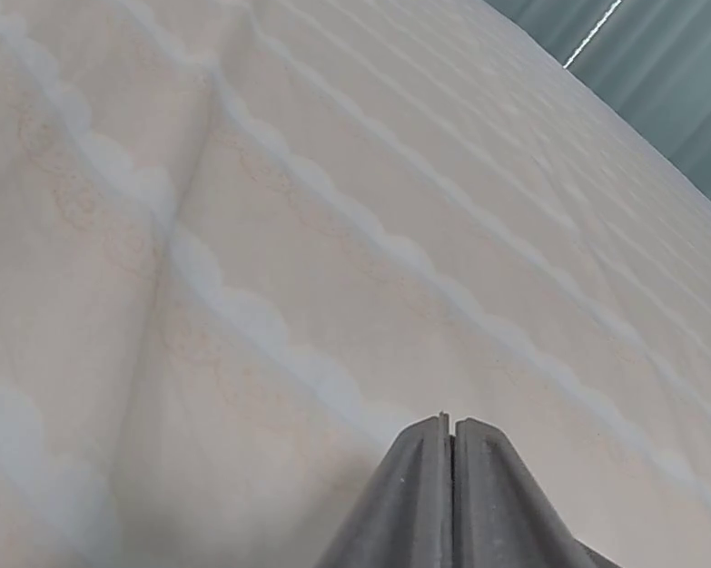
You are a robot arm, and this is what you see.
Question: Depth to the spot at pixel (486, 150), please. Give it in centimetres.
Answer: 34.3 cm

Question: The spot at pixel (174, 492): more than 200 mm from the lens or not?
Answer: no

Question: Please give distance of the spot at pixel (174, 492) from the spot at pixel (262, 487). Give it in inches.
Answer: 0.9 in

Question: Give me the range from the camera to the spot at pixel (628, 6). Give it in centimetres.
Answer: 97.7 cm

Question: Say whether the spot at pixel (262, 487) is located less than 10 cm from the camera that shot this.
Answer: no

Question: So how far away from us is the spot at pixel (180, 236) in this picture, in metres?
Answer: 0.159 m

